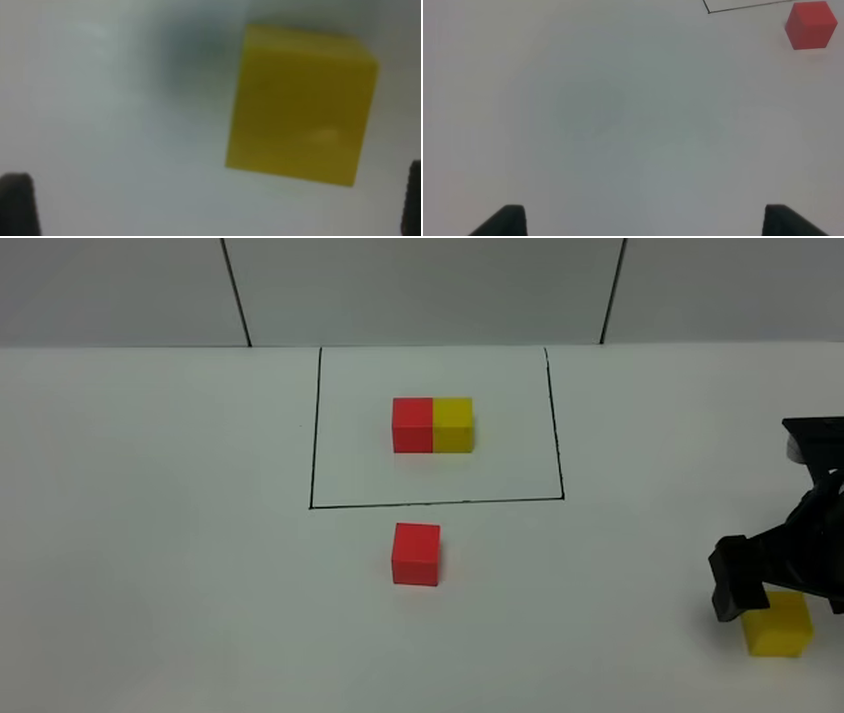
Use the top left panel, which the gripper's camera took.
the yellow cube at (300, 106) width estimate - 3.7 centimeters.
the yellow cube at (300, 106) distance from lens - 14.2 centimeters.
